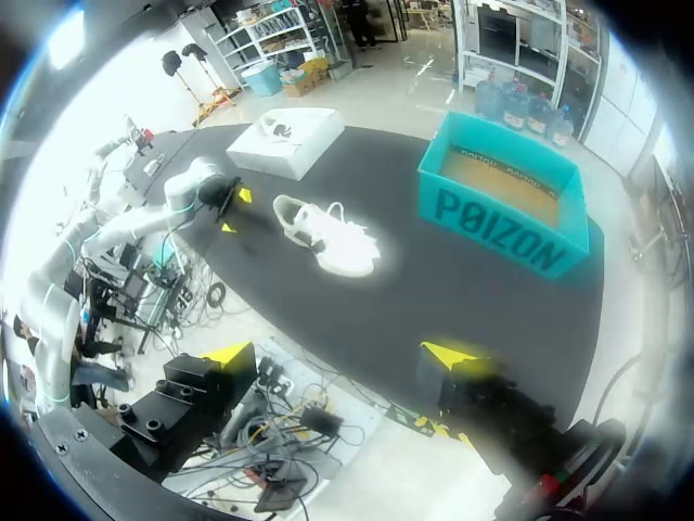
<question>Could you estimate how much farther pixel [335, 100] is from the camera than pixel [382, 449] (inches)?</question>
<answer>Looks like 56.3 in.</answer>
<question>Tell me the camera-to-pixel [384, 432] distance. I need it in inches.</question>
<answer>Pixel [384, 432] sits about 36.2 in away.</answer>
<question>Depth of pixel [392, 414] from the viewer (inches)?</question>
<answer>Approximately 37.9 in.</answer>
